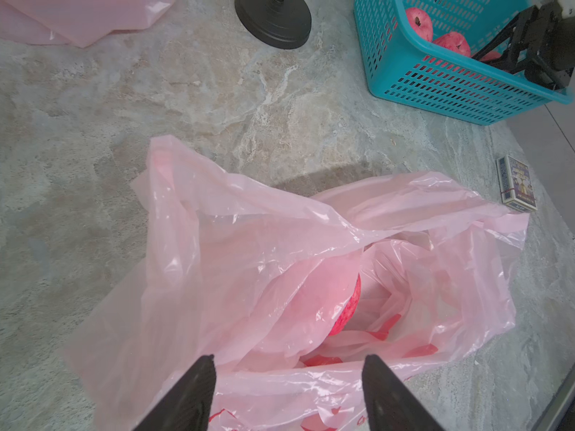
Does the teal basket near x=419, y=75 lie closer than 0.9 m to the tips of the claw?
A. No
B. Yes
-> B. Yes
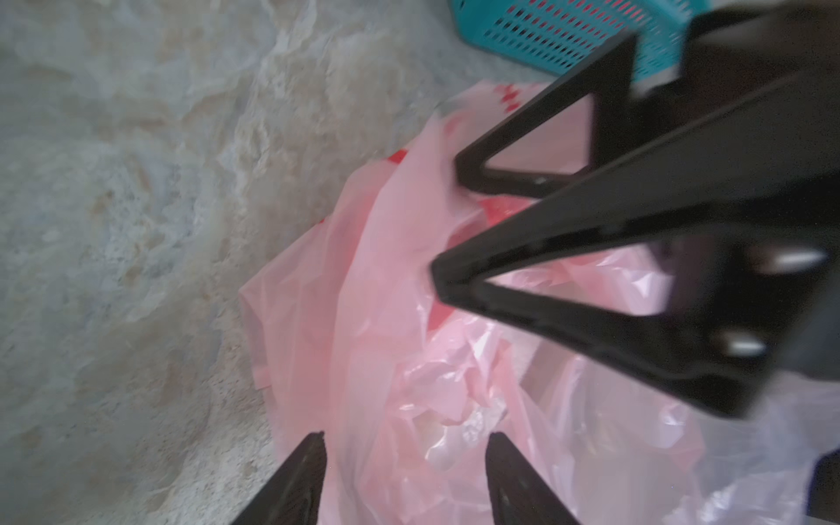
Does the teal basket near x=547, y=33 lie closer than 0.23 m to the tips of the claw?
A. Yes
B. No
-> B. No
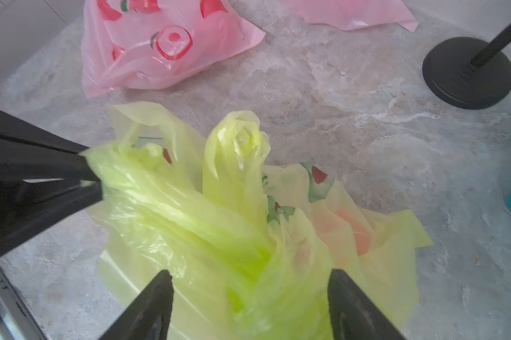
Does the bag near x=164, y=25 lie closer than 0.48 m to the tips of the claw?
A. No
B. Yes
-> B. Yes
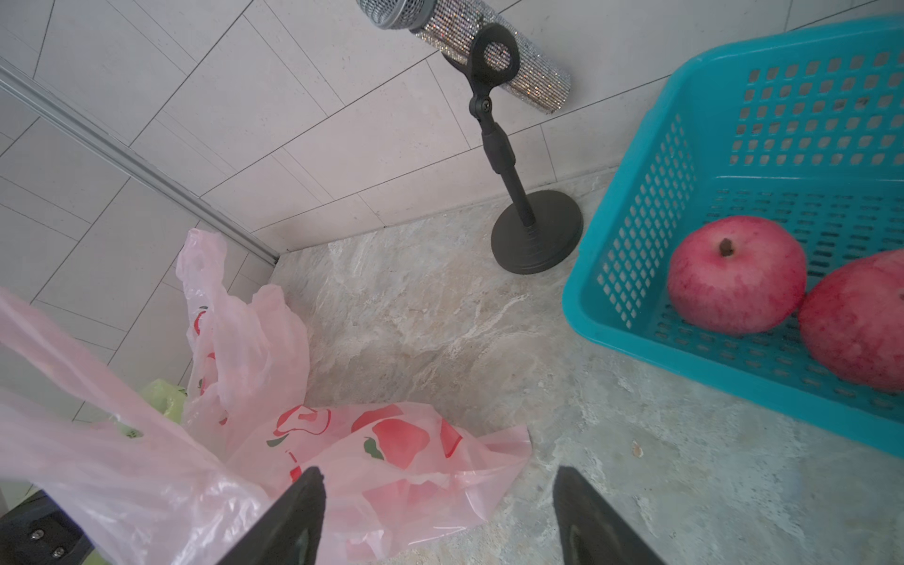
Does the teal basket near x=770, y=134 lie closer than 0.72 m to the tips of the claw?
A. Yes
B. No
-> A. Yes
